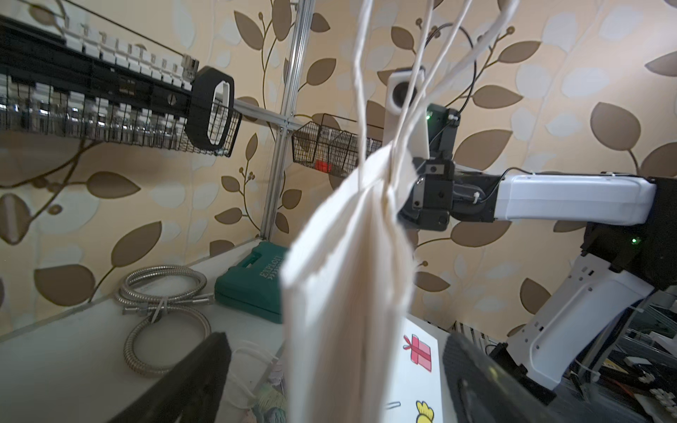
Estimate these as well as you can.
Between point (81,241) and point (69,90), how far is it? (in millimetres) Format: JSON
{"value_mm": 305}
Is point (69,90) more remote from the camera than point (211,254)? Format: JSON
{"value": false}
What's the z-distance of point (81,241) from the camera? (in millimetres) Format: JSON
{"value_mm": 432}
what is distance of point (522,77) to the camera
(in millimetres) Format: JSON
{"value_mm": 582}
